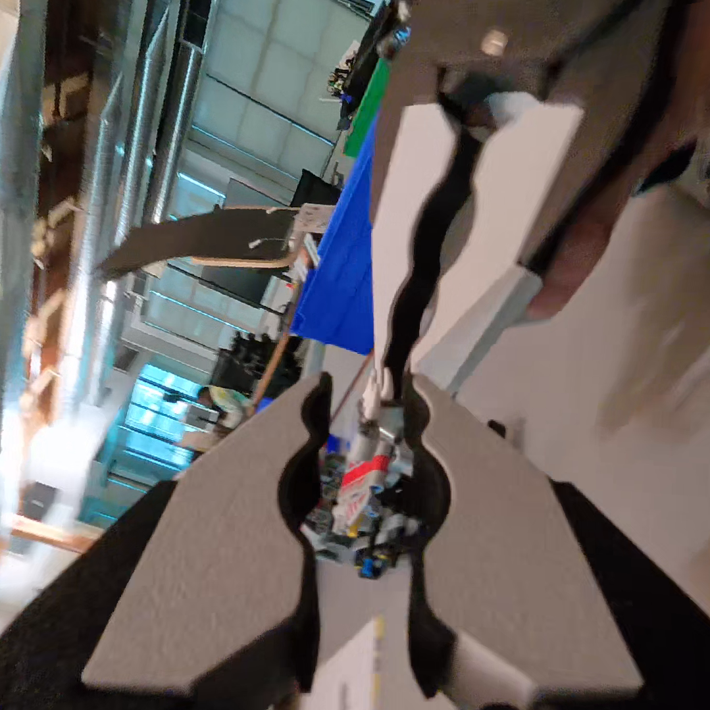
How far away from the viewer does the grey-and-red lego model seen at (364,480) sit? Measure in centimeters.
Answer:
Approximately 24.8 cm.
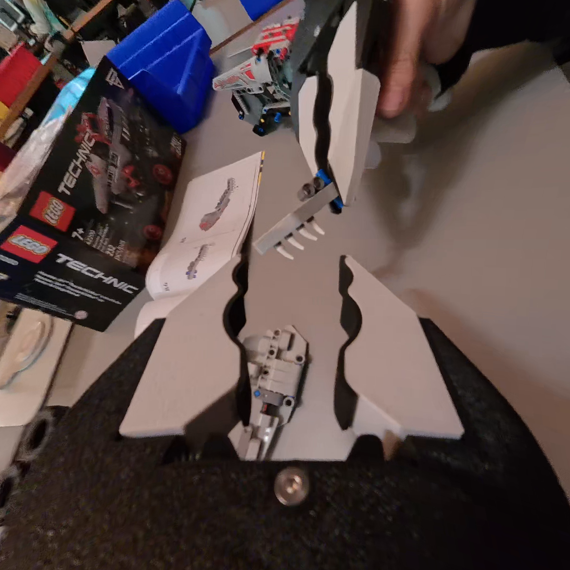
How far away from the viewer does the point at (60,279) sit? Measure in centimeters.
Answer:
Approximately 31.2 cm.
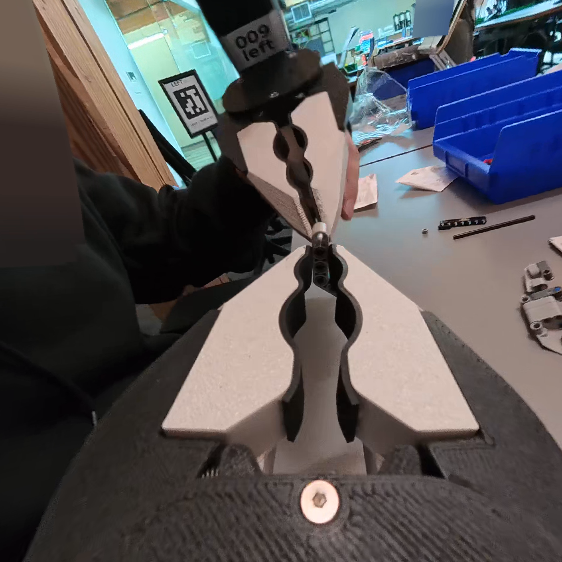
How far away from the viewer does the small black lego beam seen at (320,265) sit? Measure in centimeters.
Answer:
Approximately 14.5 cm.
